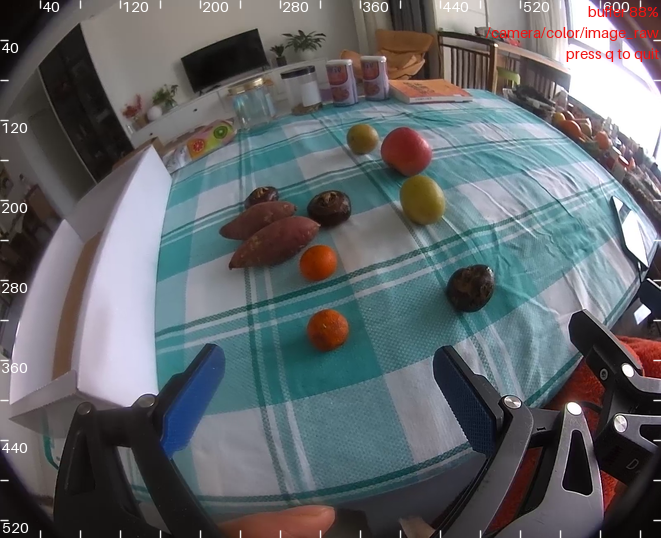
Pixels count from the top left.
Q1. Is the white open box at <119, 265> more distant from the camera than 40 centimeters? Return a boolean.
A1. false

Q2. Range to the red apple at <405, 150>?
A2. 27.6 centimeters

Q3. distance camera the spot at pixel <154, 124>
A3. 199.3 centimeters

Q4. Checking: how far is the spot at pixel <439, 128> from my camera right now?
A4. 39.3 centimeters

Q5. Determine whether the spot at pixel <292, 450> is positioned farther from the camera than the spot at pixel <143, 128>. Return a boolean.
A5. false

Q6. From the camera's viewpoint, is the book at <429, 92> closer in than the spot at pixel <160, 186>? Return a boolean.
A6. false

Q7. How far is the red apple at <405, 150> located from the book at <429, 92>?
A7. 40.0 centimeters

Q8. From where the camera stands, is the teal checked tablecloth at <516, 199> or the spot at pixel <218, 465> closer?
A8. the spot at pixel <218, 465>

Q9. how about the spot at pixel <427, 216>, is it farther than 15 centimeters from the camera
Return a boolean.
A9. true

